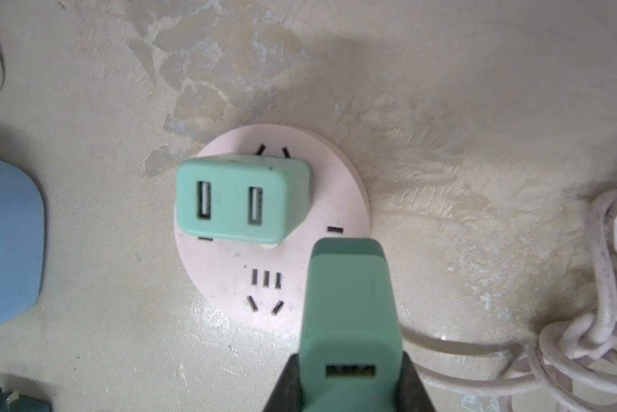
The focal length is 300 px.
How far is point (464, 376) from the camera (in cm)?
19.0
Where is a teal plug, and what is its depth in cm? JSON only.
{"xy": [349, 334], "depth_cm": 7.7}
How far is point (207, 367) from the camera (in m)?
0.21
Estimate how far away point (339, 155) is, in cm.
15.7
